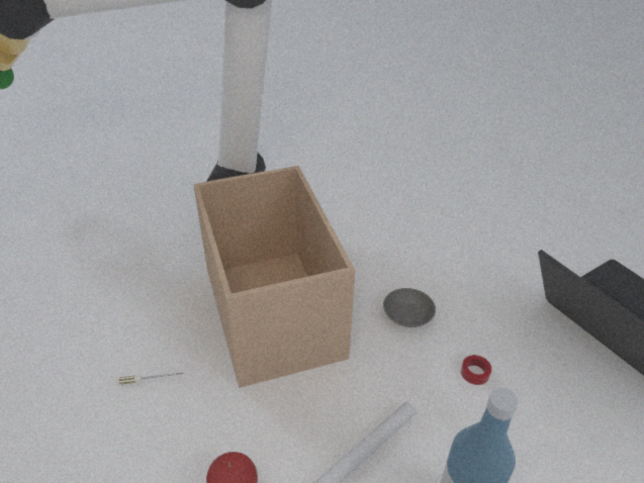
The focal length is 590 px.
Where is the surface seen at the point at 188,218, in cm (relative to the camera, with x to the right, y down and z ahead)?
(-30.5, -5.2, 133.5)

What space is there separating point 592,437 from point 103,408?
2.597ft

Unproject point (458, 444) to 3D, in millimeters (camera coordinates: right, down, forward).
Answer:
(163, 243, 703)

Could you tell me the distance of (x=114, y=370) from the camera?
1017 mm

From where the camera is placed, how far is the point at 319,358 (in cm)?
101.3

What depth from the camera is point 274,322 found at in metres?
0.92

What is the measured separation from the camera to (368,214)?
1.35 meters

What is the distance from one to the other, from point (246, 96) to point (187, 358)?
0.48 meters

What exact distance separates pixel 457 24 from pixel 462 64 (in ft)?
1.14

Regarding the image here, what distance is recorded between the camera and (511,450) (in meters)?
0.69

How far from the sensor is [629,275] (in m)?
1.20

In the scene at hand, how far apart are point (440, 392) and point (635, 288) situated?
0.48m

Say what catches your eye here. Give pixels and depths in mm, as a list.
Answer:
- bottle (475, 474): 681 mm
- screwdriver (139, 378): 992 mm
- bowl (409, 307): 1132 mm

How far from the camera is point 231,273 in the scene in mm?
1198

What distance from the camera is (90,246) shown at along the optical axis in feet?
4.13
